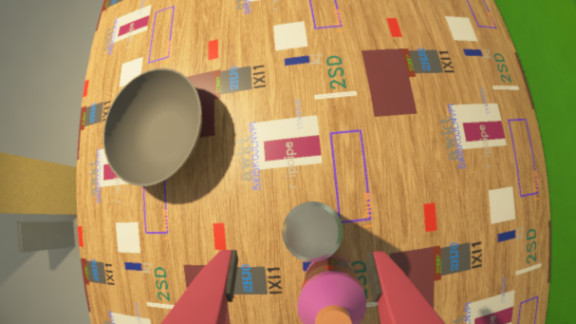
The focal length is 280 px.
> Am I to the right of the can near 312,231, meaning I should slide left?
No.
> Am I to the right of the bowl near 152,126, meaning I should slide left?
Yes.
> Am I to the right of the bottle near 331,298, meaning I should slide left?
No.
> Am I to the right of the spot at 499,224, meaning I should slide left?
No.
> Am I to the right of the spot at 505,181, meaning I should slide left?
No.
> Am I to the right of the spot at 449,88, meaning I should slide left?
No.
